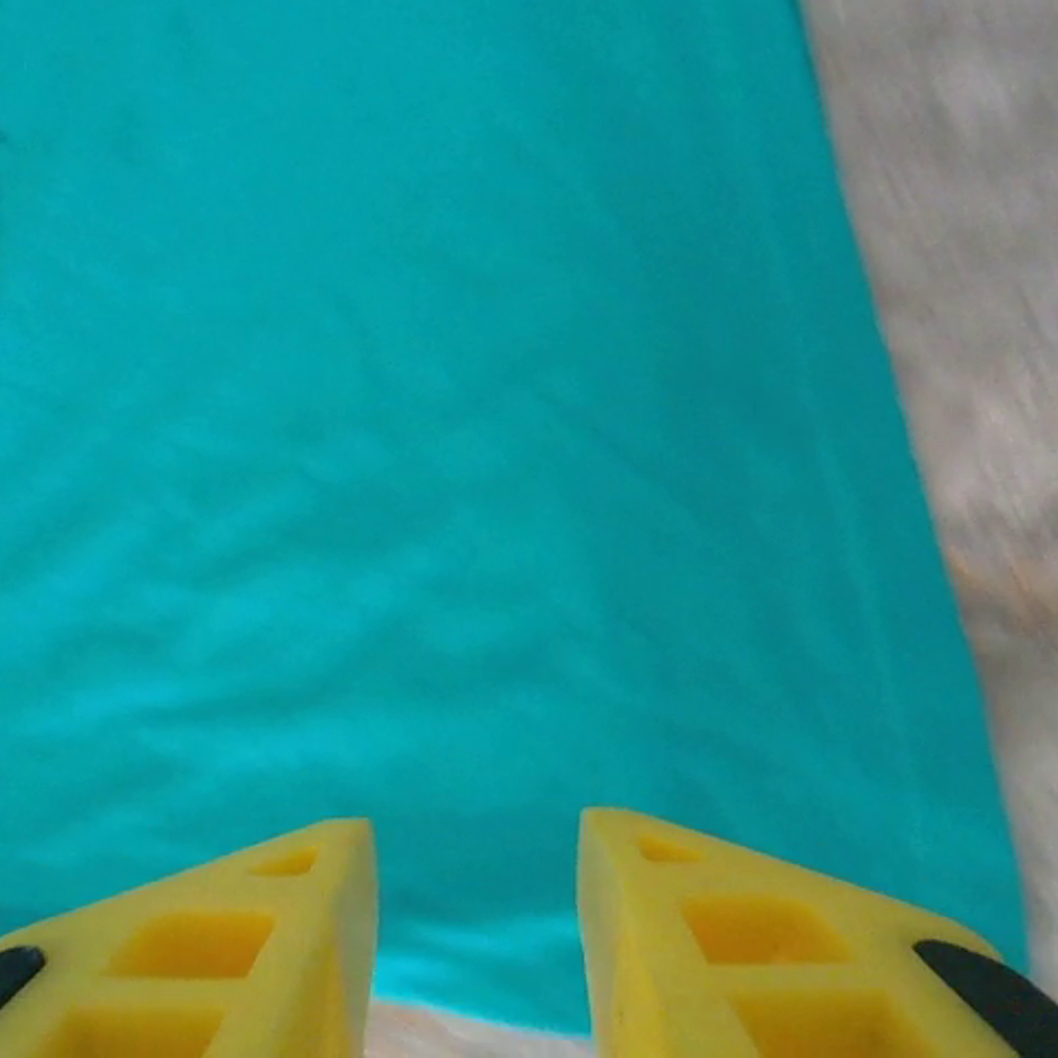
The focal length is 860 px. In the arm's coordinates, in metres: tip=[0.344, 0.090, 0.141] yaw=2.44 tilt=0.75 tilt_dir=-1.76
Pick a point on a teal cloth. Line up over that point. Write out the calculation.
Teal cloth: at (424, 413)
Going straight down, the gripper lands at: (683, 770)
Gap right in the image ≈ -0.062 m
Gap up in the image ≈ 0.093 m
Image right, in the arm's axes = (cos(yaw), sin(yaw)) = (cos(2.44), sin(2.44)) = (-0.764, 0.645)
Image up, in the arm's axes = (-sin(yaw), cos(yaw)) = (-0.645, -0.764)
Move = gap right × image right + gap up × image up = -0.062 × (-0.764, 0.645) + 0.093 × (-0.645, -0.764) = (-0.013, -0.111) m
Target = tip + move = (0.344, 0.090) + (-0.013, -0.111) = (0.331, -0.021) m
Length of the move = √((-0.013)² + (-0.111)²) = 0.112 m
Already lined up (within 0.02 m)? 0.112 ≥ 0.02, so no
